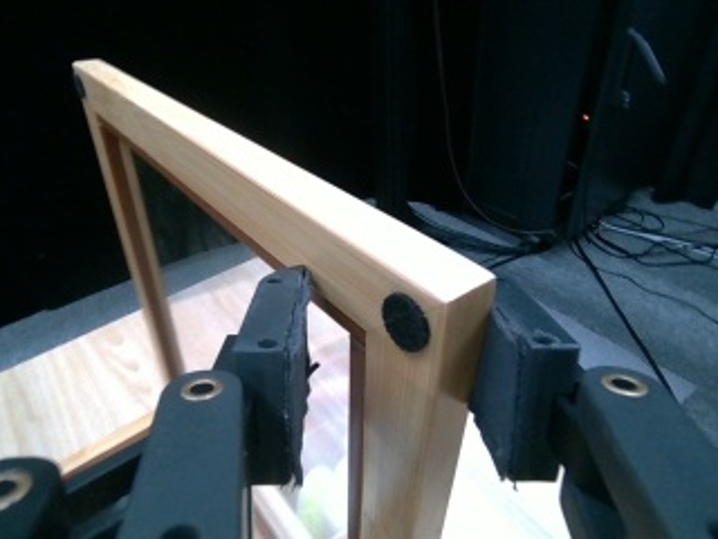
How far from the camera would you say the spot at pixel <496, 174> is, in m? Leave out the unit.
1.58
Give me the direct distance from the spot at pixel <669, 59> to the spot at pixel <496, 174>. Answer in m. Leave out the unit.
0.59
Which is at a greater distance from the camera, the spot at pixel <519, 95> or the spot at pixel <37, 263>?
spot at pixel <519, 95>
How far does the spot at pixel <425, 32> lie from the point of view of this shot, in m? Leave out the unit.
1.32
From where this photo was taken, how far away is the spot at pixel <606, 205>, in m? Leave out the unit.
1.71
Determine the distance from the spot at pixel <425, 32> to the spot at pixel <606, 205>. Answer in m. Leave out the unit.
0.89
